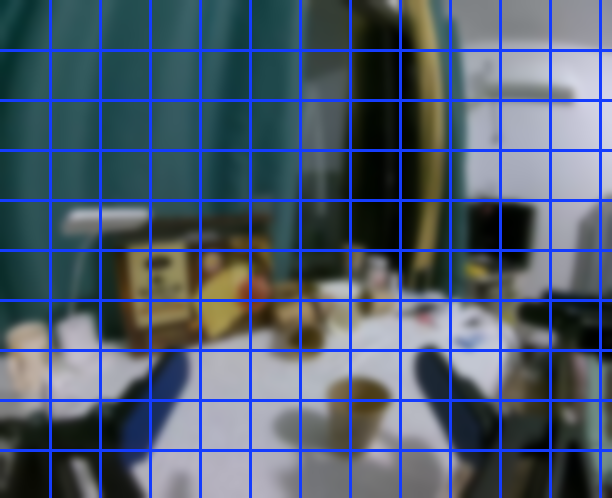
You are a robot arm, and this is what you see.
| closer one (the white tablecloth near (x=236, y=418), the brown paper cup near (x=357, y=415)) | The brown paper cup. |
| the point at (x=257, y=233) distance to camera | 59 centimetres. |
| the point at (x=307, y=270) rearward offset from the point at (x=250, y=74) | 83 centimetres. |
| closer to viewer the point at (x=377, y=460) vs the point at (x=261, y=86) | The point at (x=377, y=460). |
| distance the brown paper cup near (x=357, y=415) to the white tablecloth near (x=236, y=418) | 19 centimetres. |
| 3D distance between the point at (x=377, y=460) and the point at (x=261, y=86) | 76 centimetres. |
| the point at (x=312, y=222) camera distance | 166 centimetres. |
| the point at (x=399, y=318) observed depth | 70 centimetres. |
